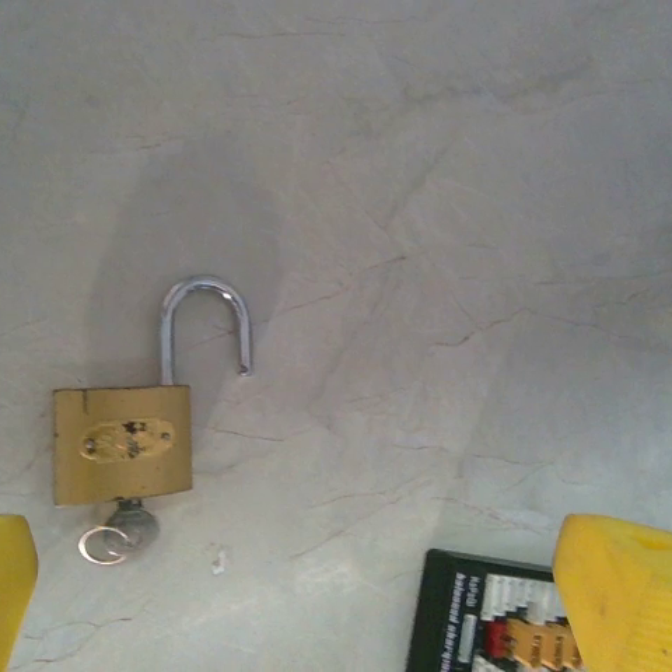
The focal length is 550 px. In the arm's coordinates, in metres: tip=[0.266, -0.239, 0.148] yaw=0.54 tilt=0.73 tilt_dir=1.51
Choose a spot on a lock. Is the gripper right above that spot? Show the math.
Lock: at (123, 445)
Where the gripper would land: (147, 475)
Error right in the picture ≈ -0.009 m
Error up in the picture ≈ 0.010 m
Picture right, in the arm's axes = (cos(yaw), sin(yaw)) = (cos(0.54), sin(0.54)) = (0.858, 0.514)
Picture up, in the arm's axes = (-sin(yaw), cos(yaw)) = (-0.514, 0.858)
Move = error right × picture right + error up × picture up = -0.009 × (0.858, 0.514) + 0.010 × (-0.514, 0.858) = (-0.013, 0.004) m
New position = tip + move = (0.266, -0.239) + (-0.013, 0.004) = (0.253, -0.235) m
Distance to move = √((-0.013)² + 0.004²) = 0.014 m
Lined up (within 0.02 m)? 0.014 < 0.02, so yes
